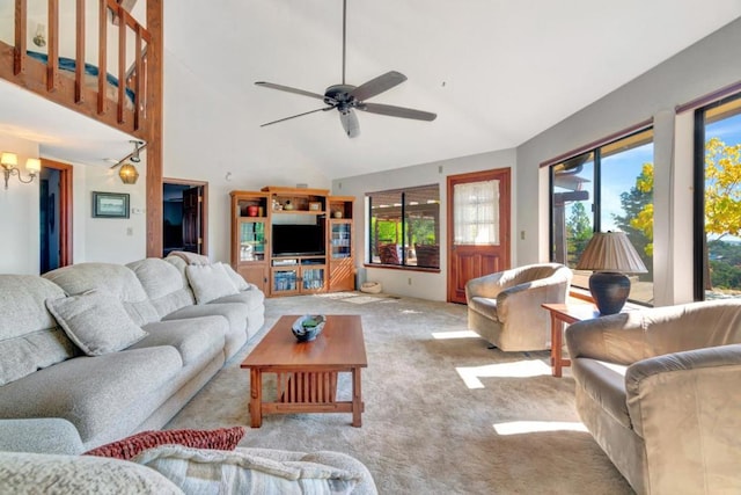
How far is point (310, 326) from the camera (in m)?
2.408
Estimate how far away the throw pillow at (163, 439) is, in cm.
73.6
